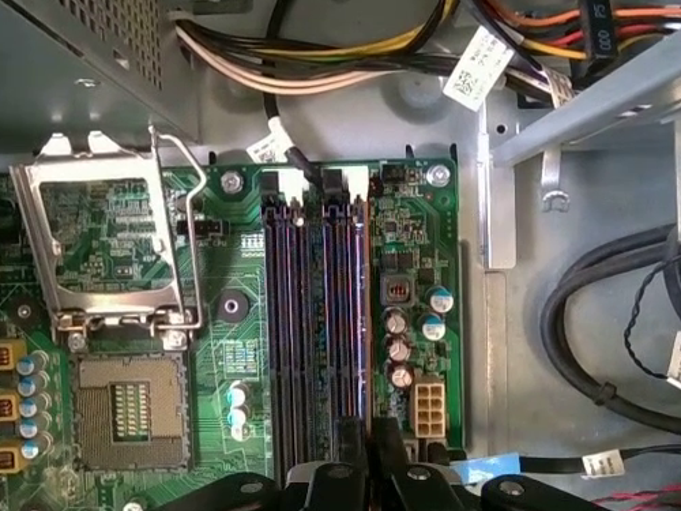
the spot at pixel <18, 138> range from camera	17.3 cm
distance camera to the spot at pixel <40, 188>	17.1 cm
the empty processor socket @ <134, 405> camera range	18.9 cm
which nearer the green motherboard @ <221, 384> or the metal bracket @ <616, 86>	The metal bracket
real distance the empty processor socket @ <134, 405> to the small white connector @ <426, 413>	10.3 cm
3D dist the spot at pixel <40, 188> to the spot at pixel <372, 187>	10.8 cm
range to the small white connector @ <426, 413>	18.1 cm
